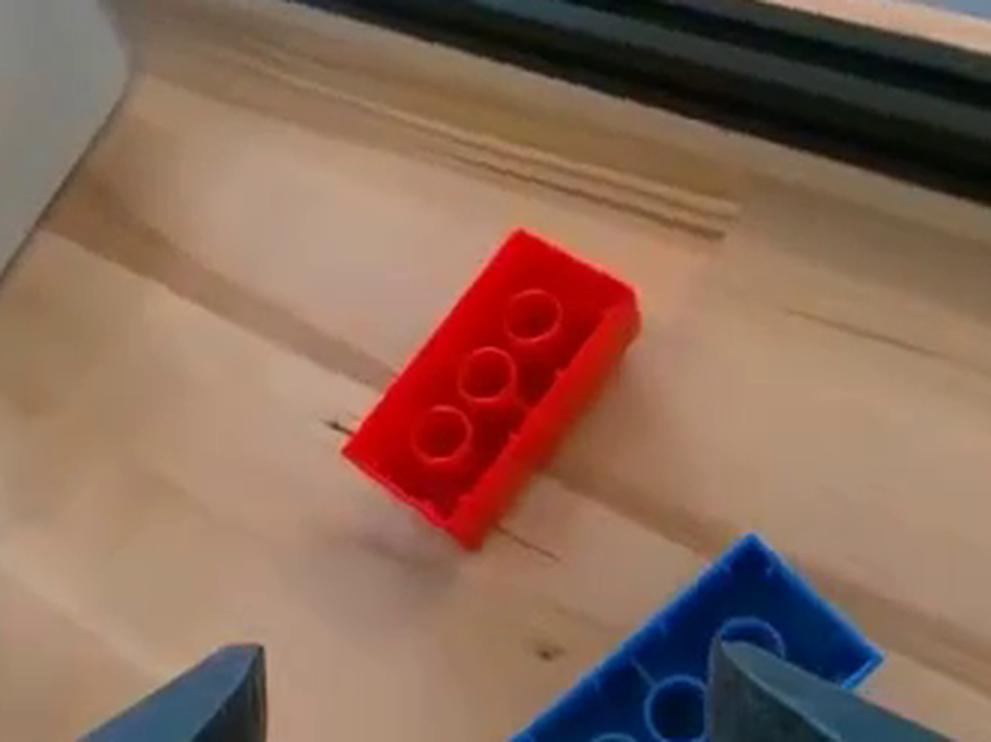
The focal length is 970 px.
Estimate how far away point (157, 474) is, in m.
0.25
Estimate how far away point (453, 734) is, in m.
0.21
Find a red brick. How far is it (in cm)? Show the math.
Position in the image: (489, 378)
Edges: (404, 501), (591, 264)
Apparent span = sqrt((591 - 404)**2 + (501 - 264)**2) = 302 px
Real span ~ 6.4 cm
Distance = focal length * real span / apparent span = 970 * 6.4 / 302 = 20.6 cm
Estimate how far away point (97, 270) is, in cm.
27.5
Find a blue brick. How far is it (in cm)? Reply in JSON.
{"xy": [681, 710], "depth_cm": 17.9}
